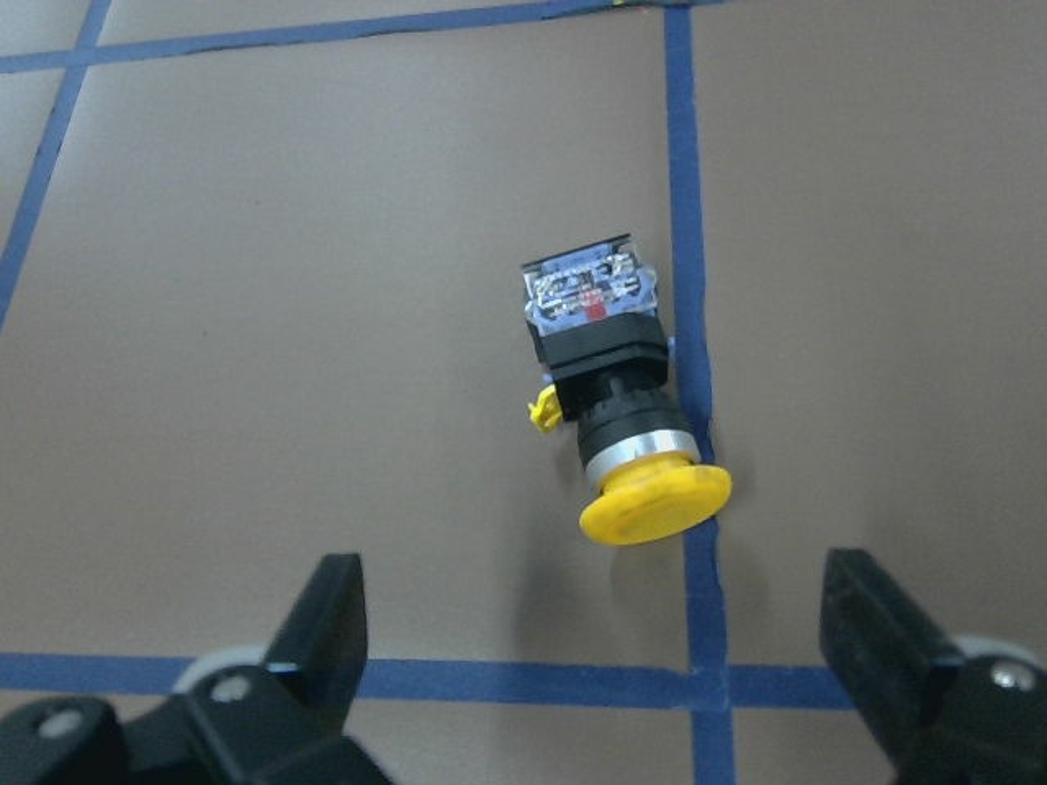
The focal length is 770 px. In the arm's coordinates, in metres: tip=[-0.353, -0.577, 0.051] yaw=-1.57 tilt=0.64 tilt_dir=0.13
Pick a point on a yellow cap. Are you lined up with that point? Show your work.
Yellow cap: pixel (660, 494)
Where the gripper would land if it went straight down: (602, 608)
Error right in the picture ~ 0.016 m
Error up in the picture ~ 0.020 m
Picture right, in the arm's axes = (cos(yaw), sin(yaw)) = (cos(-1.57), sin(-1.57)) = (0.001, -1.000)
Picture up, in the arm's axes = (-sin(yaw), cos(yaw)) = (1.000, 0.001)
Move = error right * picture right + error up * picture up = 0.016 * (0.001, -1.000) + 0.020 * (1.000, 0.001) = (0.020, -0.016) m
Goal = tip + move = (-0.353, -0.577) + (0.020, -0.016) = (-0.333, -0.593) m
Distance to move = sqrt(0.020**2 + (-0.016)**2) = 0.026 m
Lined up (within 0.02 m)? 0.026 >= 0.02, so no
